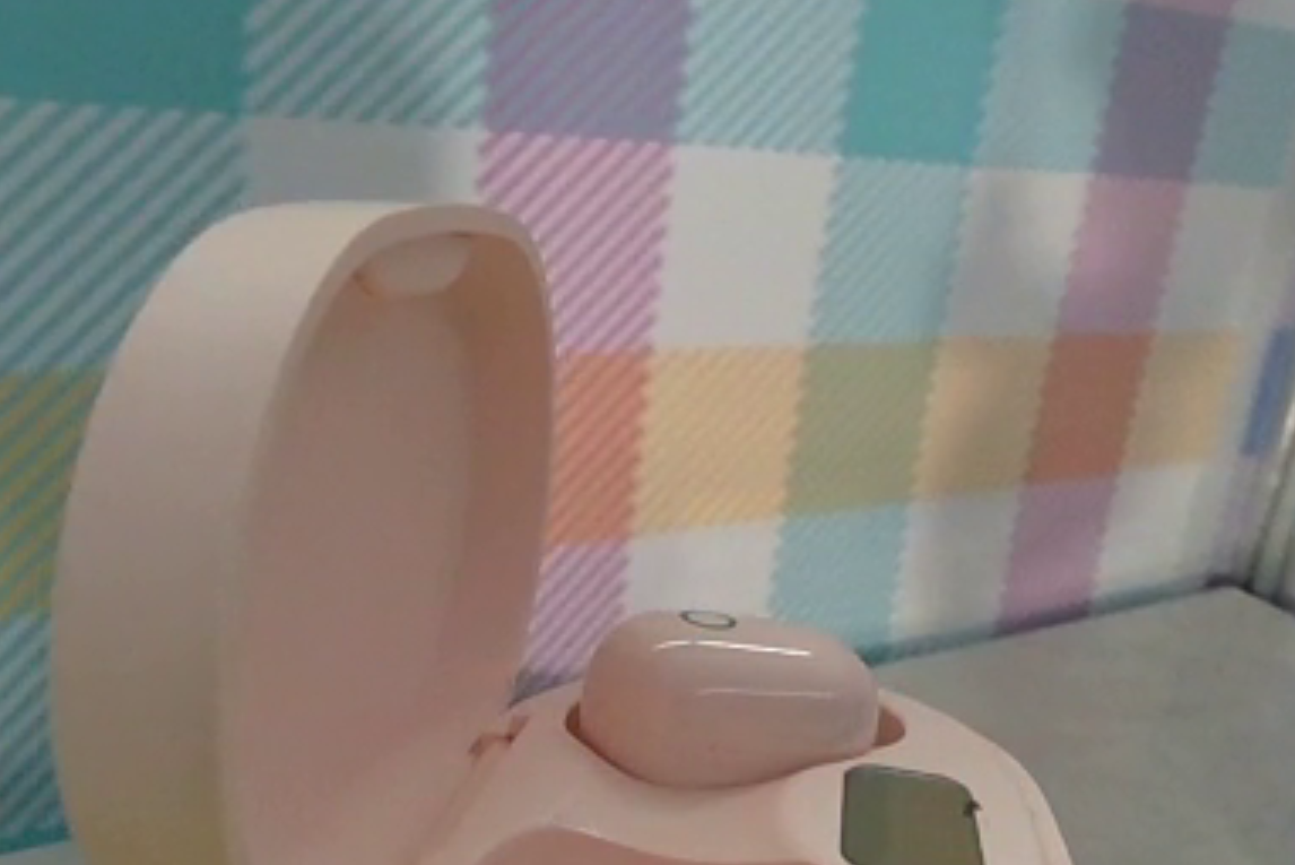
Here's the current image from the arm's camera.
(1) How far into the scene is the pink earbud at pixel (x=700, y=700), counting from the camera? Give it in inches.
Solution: It's 3.4 in away.
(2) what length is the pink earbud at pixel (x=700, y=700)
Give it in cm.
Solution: 2.0 cm, roughly.
